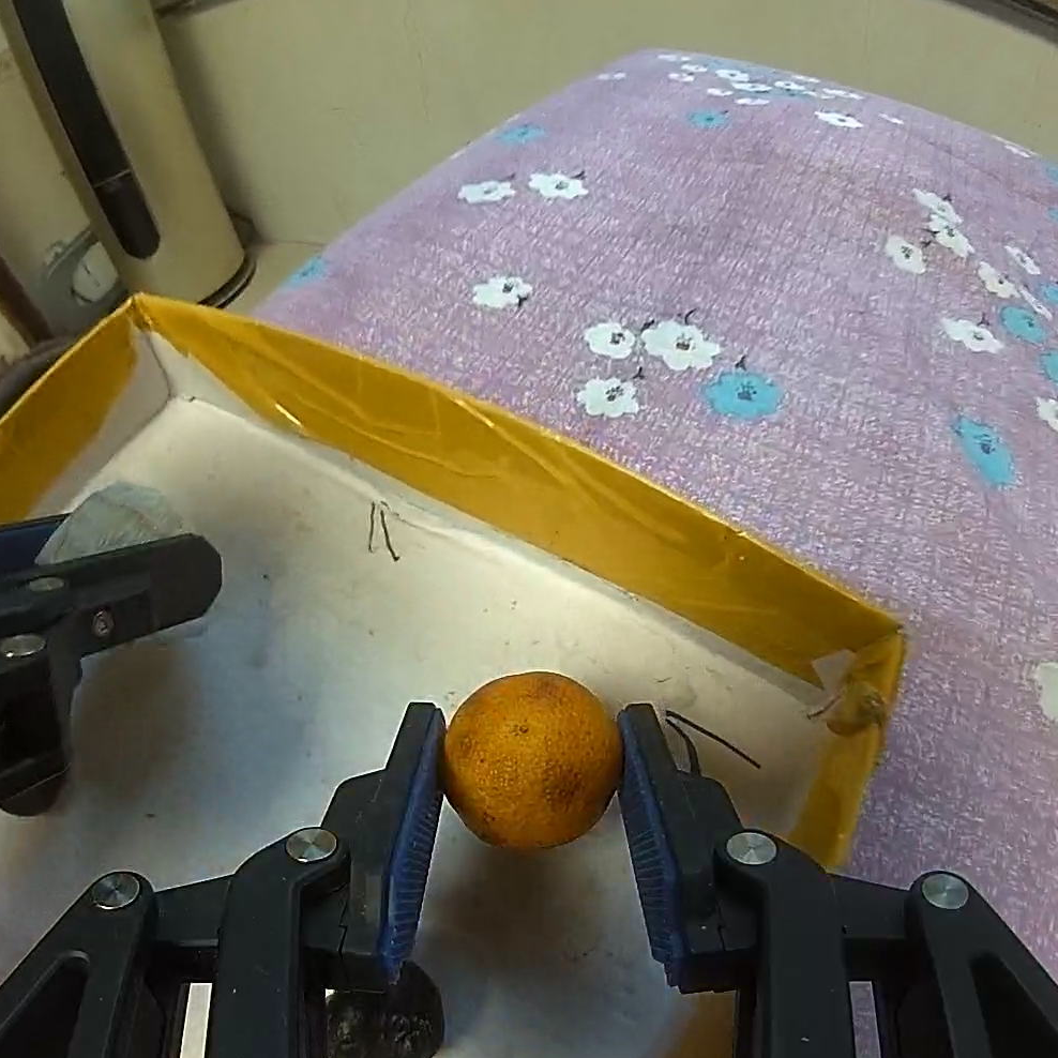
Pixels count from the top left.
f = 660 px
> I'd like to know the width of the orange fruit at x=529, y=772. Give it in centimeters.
Around 2.9 cm across.
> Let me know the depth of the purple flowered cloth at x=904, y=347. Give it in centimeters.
It's about 19.6 cm away.
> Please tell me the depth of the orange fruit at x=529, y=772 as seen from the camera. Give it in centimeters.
Its depth is about 9.6 cm.
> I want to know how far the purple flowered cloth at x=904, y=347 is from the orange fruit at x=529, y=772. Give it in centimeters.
Close to 19.7 cm.
